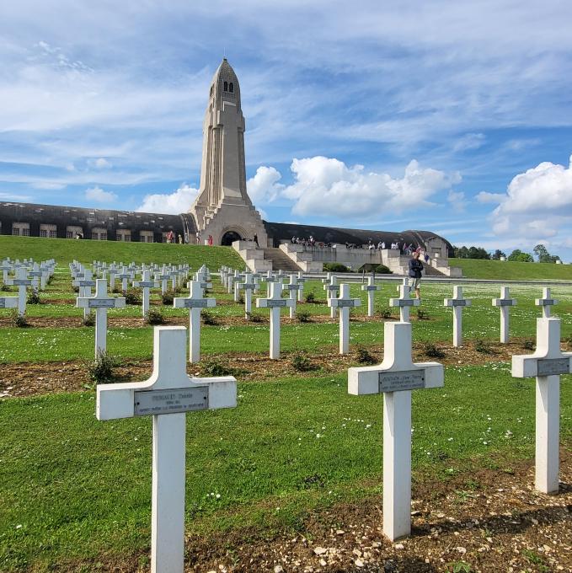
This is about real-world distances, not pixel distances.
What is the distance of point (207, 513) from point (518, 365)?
242 cm

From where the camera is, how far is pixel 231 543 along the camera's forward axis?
287 cm

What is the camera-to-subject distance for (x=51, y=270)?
2116 cm

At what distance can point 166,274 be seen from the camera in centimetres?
1650

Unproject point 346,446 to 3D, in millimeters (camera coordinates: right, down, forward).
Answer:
(539, 1419, 4277)

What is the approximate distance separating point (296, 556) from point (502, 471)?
6.67 ft

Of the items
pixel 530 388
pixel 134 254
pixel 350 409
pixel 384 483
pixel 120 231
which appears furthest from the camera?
pixel 120 231

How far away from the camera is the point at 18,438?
13.8 feet

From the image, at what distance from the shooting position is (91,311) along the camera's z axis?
10930 mm

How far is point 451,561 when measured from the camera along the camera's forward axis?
2.73 m

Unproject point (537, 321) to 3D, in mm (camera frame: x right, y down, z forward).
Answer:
(2018, 280, 3855)

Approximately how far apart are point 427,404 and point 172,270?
582 inches

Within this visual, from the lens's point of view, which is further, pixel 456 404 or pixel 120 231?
pixel 120 231

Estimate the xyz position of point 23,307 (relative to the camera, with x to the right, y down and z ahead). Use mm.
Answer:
(-5526, 452, 10117)

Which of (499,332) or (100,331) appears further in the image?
(499,332)

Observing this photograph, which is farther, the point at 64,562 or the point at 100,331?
the point at 100,331

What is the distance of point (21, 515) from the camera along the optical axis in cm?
311

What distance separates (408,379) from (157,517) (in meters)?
1.70

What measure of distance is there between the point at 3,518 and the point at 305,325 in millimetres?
8134

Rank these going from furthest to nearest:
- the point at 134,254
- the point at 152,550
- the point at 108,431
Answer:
the point at 134,254 > the point at 108,431 > the point at 152,550

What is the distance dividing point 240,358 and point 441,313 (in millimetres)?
7752

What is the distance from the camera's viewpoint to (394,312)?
13375 millimetres

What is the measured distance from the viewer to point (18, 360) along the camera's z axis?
694cm
